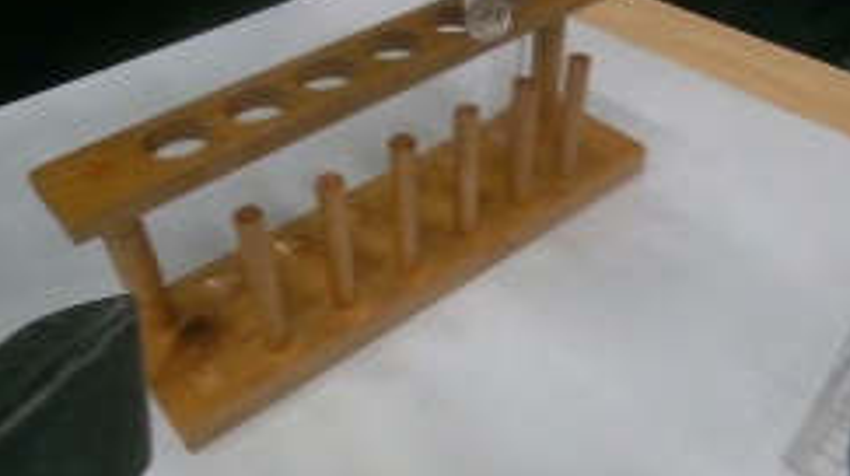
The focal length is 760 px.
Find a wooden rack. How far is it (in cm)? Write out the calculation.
Location: (463, 225)
Opposite edges: (306, 58), (440, 292)
Size in pixels = sqrt((440 - 306)^2 + (292 - 58)^2) = 270 px
Real size ≈ 10.1 cm
Distance from the camera = focal length * real size / size in pixels = 760 * 10.1 / 270 = 28.4 cm
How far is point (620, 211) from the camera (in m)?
0.344
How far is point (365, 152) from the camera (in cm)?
38.3
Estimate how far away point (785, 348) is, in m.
0.283
